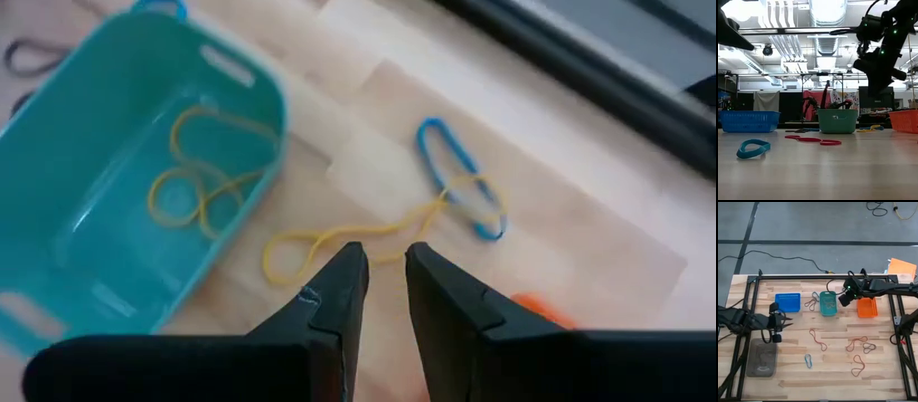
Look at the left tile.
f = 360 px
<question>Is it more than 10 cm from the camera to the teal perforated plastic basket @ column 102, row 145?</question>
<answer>yes</answer>
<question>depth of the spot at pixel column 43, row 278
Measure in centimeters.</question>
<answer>18.5 cm</answer>
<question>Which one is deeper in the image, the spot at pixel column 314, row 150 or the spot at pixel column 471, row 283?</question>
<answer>the spot at pixel column 314, row 150</answer>
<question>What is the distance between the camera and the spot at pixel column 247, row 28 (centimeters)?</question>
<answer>23.5 cm</answer>
